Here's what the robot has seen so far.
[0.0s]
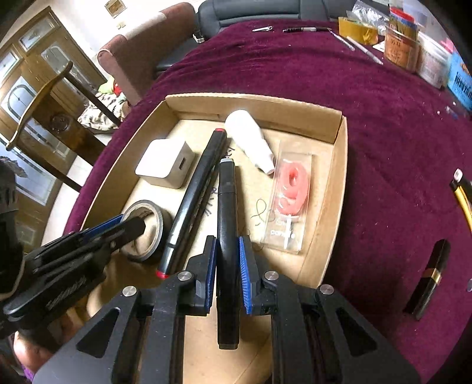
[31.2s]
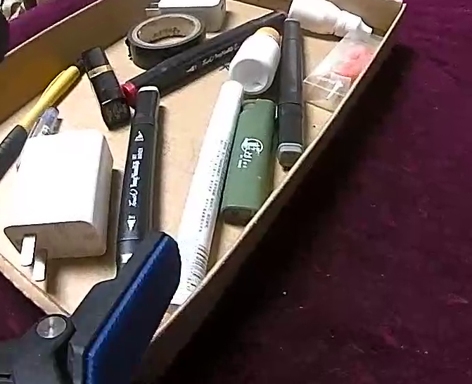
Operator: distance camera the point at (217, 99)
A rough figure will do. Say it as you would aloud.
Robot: twenty-six centimetres
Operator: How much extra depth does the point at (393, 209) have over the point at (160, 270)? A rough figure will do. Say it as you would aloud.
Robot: ten centimetres
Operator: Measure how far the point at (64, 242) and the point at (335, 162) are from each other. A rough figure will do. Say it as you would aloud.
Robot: fourteen centimetres
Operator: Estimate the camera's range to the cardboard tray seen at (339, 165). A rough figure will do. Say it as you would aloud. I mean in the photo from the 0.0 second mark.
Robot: eleven centimetres
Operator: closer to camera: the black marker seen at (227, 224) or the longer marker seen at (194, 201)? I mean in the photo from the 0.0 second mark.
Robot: the black marker
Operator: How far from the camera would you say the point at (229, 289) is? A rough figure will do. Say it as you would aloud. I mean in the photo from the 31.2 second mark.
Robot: eighteen centimetres
